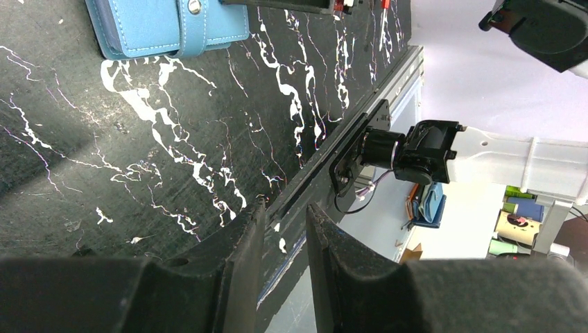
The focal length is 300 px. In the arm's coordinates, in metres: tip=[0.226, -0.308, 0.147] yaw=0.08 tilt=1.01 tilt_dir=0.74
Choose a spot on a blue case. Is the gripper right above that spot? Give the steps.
Blue case: at (143, 28)
Going straight down, the gripper lands at: (148, 156)
Offset right in the image ≈ -0.002 m
Offset up in the image ≈ 0.087 m
Image right, in the arm's axes = (cos(yaw), sin(yaw)) = (cos(0.08), sin(0.08)) = (0.997, 0.080)
Image up, in the arm's axes = (-sin(yaw), cos(yaw)) = (-0.080, 0.997)
Move = offset right × image right + offset up × image up = -0.002 × (0.997, 0.080) + 0.087 × (-0.080, 0.997) = (-0.009, 0.087) m
New position = tip + move = (0.226, -0.308) + (-0.009, 0.087) = (0.217, -0.221) m
Length of the move = √((-0.009)² + 0.087²) = 0.087 m
Lined up (within 0.02 m)? 0.087 ≥ 0.02, so no
